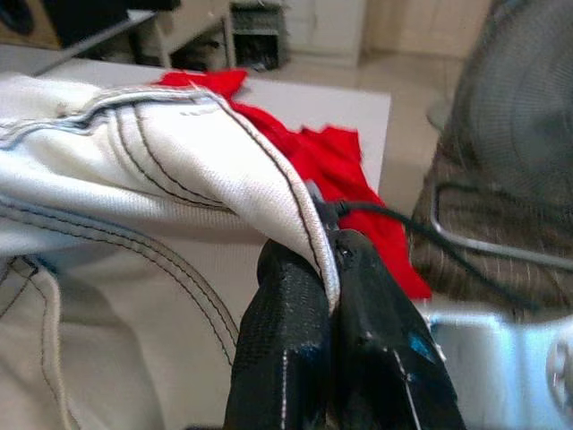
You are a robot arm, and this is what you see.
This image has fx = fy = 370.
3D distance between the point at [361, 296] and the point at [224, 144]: 1.7 inches
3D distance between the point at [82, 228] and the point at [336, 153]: 16.6 inches
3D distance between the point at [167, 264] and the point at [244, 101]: 22.6 inches
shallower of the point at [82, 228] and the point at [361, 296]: The point at [361, 296]
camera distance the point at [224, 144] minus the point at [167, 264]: -1.3 inches
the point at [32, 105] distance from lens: 4.3 inches
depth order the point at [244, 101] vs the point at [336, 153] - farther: The point at [244, 101]
